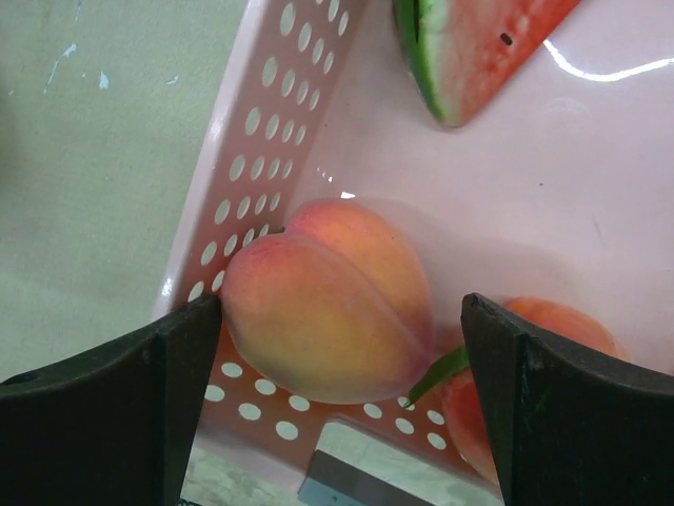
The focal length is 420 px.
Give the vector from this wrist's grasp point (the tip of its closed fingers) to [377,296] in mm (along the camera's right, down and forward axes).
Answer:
(12, -4, -18)

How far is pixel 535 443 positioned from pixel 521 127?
0.426 feet

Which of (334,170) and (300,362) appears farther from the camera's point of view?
(334,170)

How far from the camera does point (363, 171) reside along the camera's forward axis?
0.614ft

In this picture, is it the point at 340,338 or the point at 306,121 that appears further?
the point at 306,121

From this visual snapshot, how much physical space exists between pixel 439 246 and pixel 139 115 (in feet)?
0.519

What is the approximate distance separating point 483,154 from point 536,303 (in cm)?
6.6

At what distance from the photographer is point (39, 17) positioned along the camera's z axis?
0.198 metres

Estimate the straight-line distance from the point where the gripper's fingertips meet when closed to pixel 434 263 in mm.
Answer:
62

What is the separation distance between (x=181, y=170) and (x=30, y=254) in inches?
4.22

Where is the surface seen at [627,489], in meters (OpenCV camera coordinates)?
(0.046, 0.038, 0.066)

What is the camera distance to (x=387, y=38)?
172 mm

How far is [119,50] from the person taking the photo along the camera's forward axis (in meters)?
0.195

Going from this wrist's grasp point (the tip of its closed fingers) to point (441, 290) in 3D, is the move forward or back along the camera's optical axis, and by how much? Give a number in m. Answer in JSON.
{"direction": "forward", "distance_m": 0.044}

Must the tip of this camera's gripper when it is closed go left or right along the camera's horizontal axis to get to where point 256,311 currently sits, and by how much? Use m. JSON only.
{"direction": "left", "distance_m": 0.026}

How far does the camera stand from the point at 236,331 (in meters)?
0.134

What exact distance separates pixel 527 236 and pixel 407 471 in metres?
0.139

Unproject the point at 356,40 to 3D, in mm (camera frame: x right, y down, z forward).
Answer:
(5, -92, 173)

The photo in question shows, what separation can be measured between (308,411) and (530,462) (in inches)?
3.13

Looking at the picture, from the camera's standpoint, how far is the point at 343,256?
133mm

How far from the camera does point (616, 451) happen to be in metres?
0.065

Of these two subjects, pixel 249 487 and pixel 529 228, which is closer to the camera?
pixel 529 228

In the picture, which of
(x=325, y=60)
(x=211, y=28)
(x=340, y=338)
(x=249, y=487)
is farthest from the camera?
(x=249, y=487)

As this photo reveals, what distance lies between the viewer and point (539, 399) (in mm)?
90

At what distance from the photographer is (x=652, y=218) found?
17.3 cm

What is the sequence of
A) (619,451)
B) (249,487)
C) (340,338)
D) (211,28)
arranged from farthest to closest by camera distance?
(249,487)
(211,28)
(340,338)
(619,451)

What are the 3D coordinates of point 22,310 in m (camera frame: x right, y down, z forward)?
(-0.188, 0.030, 0.238)
